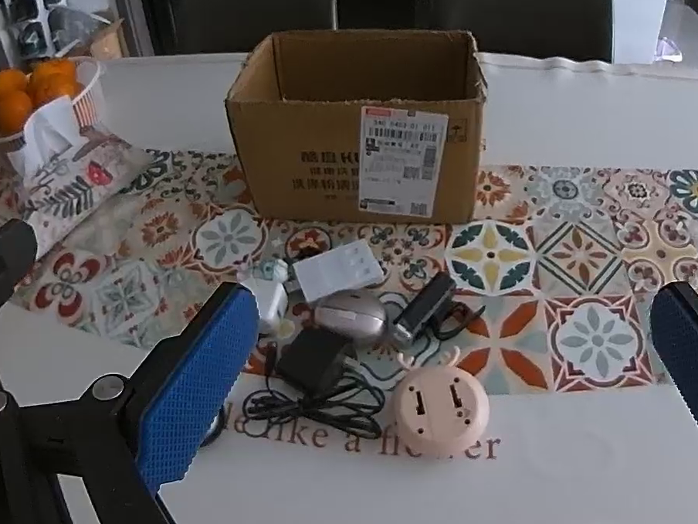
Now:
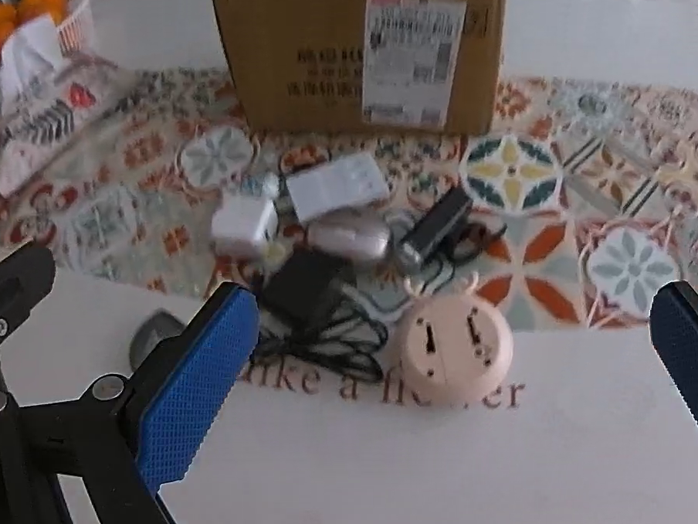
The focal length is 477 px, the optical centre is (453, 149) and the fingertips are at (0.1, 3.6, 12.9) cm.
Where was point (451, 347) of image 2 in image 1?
[437, 409]
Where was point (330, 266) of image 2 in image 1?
[334, 342]
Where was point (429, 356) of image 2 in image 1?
[419, 417]
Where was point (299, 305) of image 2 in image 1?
[309, 376]
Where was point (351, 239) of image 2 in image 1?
[352, 319]
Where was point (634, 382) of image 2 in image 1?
[596, 436]
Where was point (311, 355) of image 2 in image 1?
[320, 416]
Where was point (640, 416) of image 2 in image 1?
[605, 465]
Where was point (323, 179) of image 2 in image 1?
[325, 265]
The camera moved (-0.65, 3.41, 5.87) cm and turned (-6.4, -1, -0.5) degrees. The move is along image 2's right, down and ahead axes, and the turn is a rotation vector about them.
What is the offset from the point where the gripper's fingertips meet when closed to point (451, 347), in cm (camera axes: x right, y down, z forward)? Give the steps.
Same point in image 1: (437, 409)
Lens distortion: too large to triangulate
Depth: about 26.2 cm
Right of the camera: about -0.2 cm
Down from the camera: about 11.6 cm
From the fingertips = (right, down, depth) - fingertips = (-0.2, 11.6, 26.2) - (0.1, 3.6, 12.9) = (-0.3, 8.0, 13.3) cm
Between the fingers? no
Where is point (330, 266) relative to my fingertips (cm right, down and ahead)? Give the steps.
Same point in image 1: (334, 342)
Lens distortion: too large to triangulate
Depth: about 30.6 cm
Right of the camera: about -8.3 cm
Down from the camera: about 7.8 cm
From the fingertips = (right, down, depth) - fingertips = (-8.3, 7.8, 30.6) - (0.1, 3.6, 12.9) = (-8.4, 4.2, 17.7) cm
Between the fingers? no
